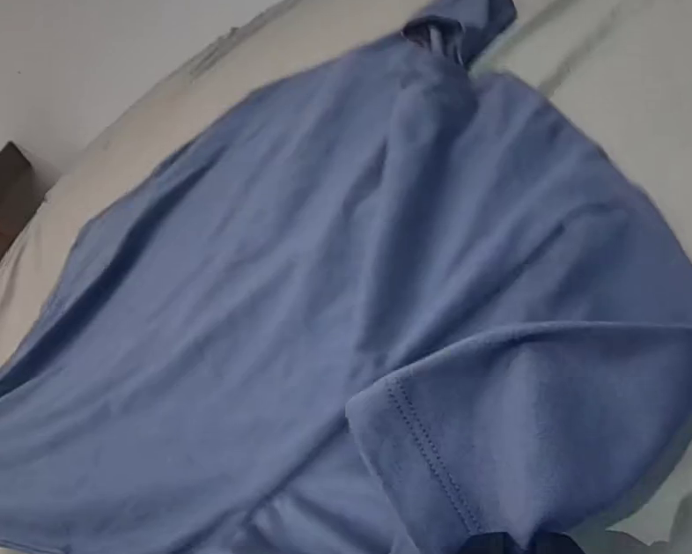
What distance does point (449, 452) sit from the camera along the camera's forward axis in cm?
12.8

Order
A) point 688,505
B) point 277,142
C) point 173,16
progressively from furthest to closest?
point 173,16
point 277,142
point 688,505

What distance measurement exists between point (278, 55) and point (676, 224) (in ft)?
2.44

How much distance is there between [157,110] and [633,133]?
115.5 cm

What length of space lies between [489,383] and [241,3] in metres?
1.50

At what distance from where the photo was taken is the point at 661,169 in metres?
0.20

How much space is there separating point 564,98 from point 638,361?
0.21 metres

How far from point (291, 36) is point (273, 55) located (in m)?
0.07

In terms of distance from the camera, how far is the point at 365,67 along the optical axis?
1.386 ft

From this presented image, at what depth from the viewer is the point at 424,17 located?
1.293 feet

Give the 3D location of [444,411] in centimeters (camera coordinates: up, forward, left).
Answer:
(-3.7, 13.4, -2.6)

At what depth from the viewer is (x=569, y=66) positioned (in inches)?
12.00

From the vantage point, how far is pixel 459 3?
404mm

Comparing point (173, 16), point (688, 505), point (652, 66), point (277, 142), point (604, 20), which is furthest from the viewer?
point (173, 16)

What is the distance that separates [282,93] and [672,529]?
1.733 ft

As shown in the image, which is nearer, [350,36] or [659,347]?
[659,347]

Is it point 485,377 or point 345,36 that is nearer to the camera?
point 485,377

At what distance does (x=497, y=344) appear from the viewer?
13.7 cm

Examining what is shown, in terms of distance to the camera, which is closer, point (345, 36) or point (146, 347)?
point (146, 347)

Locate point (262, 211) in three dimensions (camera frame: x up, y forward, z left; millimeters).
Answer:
(46, 362, 61)

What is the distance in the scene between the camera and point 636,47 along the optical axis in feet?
0.92

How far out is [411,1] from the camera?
2.056 ft

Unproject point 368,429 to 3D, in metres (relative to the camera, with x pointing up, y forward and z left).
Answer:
(-0.043, 0.138, -0.005)
